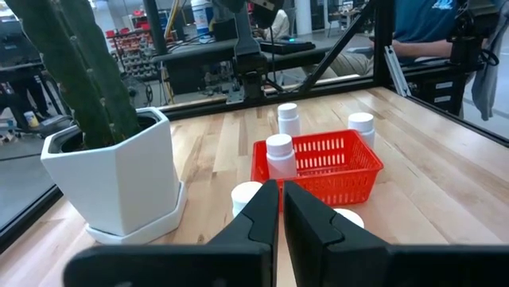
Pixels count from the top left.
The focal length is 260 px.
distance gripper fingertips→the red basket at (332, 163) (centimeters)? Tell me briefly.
It's 32.1 centimeters.
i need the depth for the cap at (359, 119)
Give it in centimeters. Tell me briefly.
The camera is 39.3 centimeters from the cap at (359, 119).
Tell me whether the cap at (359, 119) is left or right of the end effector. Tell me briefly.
Confirmed: right.
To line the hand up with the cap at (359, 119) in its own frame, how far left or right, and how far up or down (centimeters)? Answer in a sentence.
It's 14.6 centimeters to the right and 4.0 centimeters down in the gripper's frame.
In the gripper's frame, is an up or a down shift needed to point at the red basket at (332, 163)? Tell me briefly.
You'd move down.
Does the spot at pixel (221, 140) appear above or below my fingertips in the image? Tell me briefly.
The spot at pixel (221, 140) appears above the fingertips in the image.
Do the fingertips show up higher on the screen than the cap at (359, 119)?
No.
